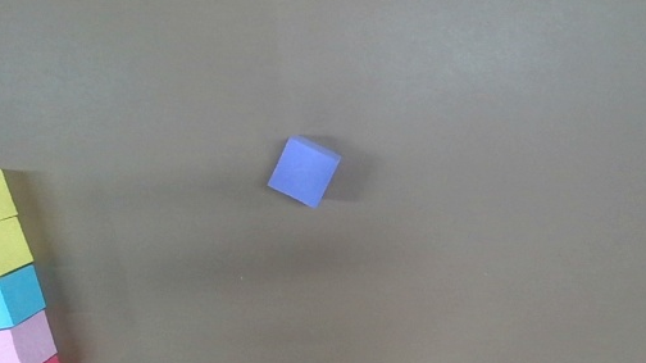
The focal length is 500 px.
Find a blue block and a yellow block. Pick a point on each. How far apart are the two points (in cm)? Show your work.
Blue block: pixel (306, 164), depth ~ 54.5 cm
Yellow block: pixel (3, 250), depth ~ 58.2 cm
Gap in the image plane ~ 38.0 cm
Depth gap = 58.2 - 54.5 = 3.7 cm
Straight-line distance = sqrt(gap in the image plane**2 + depth gap**2) = sqrt(38.0**2 + 3.7**2) = 38.2 cm
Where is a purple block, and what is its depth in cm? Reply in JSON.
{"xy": [8, 353], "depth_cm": 58.3}
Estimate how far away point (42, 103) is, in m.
0.587
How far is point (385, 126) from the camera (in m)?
0.596
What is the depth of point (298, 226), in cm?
61.9
